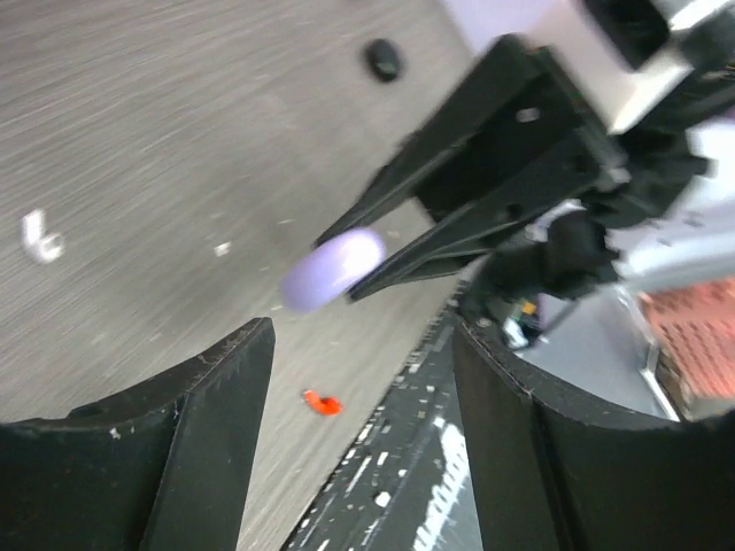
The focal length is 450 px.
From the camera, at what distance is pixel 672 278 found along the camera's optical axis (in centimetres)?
75.5

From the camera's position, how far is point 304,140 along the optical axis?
0.422m

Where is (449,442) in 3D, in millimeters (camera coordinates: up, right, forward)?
(-165, 82, 449)

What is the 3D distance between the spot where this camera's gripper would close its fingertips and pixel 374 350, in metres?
0.274

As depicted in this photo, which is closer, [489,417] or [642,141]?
[489,417]

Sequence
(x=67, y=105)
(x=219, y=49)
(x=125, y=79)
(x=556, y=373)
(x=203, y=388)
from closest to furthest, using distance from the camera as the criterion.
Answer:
(x=203, y=388) → (x=67, y=105) → (x=125, y=79) → (x=219, y=49) → (x=556, y=373)

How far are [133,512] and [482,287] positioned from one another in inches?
19.40

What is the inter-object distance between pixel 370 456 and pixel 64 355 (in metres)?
0.244

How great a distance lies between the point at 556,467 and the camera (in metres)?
0.068

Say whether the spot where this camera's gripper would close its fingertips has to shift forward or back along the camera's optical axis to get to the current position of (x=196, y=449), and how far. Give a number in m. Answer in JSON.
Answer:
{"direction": "back", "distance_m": 0.068}

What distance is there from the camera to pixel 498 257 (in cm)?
54.5

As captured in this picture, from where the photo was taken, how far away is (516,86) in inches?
7.18

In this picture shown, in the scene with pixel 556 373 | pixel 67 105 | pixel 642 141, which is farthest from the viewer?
pixel 556 373

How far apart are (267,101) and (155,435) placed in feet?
1.277

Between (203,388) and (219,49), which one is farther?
(219,49)

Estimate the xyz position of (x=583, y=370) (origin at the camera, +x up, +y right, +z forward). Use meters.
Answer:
(-0.135, 0.313, 0.649)

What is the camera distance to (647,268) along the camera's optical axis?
42.8cm

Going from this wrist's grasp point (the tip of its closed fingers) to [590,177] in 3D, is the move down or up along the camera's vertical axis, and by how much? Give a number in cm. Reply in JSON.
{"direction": "up", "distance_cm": 5.7}

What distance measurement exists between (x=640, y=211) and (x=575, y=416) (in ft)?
0.878

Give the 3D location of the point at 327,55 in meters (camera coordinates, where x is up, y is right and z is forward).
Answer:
(0.231, -0.042, 0.467)

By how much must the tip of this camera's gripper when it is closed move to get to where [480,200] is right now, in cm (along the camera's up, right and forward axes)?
(5.0, 5.1, 4.6)

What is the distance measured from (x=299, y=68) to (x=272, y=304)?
239mm

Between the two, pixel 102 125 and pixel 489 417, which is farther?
pixel 102 125

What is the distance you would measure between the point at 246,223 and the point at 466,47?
0.473 meters

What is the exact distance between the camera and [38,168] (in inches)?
11.10

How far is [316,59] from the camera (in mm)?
456

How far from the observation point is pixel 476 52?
66.4 cm
